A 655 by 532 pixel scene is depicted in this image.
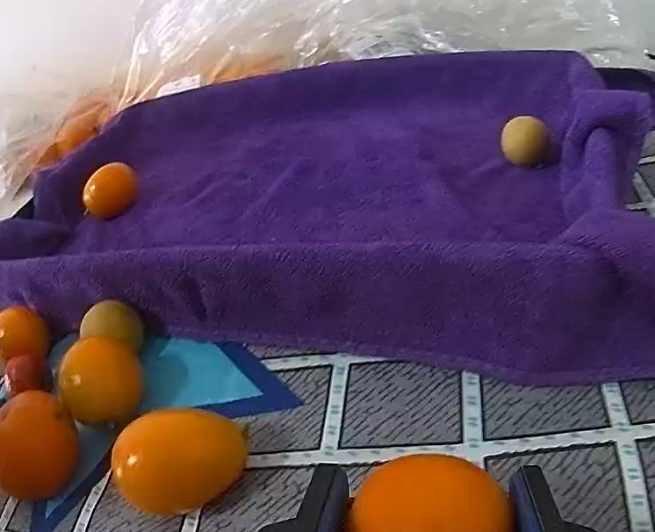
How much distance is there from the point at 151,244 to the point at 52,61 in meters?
0.418

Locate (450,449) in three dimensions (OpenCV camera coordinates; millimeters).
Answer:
(34, 51, 142)

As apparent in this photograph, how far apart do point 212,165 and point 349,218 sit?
0.133 metres

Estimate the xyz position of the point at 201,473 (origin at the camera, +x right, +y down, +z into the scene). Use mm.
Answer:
(-36, 55, 138)

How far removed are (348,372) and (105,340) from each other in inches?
3.60

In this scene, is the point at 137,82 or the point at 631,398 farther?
the point at 137,82

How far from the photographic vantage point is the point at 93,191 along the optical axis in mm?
310

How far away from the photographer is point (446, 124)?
30.2cm

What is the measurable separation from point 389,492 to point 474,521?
18mm

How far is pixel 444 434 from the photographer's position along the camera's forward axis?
0.485 feet

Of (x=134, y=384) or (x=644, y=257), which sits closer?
(x=644, y=257)

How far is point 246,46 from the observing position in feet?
1.431

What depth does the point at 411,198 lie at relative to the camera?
0.795 feet

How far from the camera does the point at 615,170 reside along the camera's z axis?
18.0cm

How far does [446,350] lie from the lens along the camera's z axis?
0.164 metres

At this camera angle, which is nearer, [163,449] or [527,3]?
[163,449]

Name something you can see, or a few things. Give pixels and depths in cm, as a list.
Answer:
- green fruit (524,140): 23.6 cm

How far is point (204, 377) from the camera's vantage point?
0.196 m
